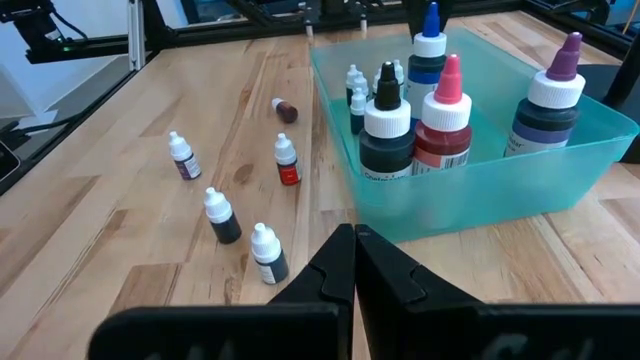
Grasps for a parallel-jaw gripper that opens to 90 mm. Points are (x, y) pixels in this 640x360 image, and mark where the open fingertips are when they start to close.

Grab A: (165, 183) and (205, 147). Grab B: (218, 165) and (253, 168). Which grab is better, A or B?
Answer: A

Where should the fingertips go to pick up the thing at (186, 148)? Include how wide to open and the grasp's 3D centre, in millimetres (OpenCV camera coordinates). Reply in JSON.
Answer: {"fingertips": [[170, 162], [202, 166]], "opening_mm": 36, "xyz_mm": [-131, -17, 311]}

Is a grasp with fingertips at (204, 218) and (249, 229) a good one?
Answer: Yes

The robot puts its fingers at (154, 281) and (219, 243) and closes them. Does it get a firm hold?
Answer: No

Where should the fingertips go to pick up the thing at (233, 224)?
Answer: [[200, 235], [250, 213]]

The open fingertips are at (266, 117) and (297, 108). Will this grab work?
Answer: Yes

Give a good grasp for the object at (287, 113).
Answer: [[271, 107], [294, 122]]

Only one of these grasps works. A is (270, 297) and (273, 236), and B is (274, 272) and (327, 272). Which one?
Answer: A

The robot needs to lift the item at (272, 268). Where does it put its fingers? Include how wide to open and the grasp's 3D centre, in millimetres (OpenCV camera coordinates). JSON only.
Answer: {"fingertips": [[243, 275], [300, 253]], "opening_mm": 39, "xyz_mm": [-34, 54, 215]}

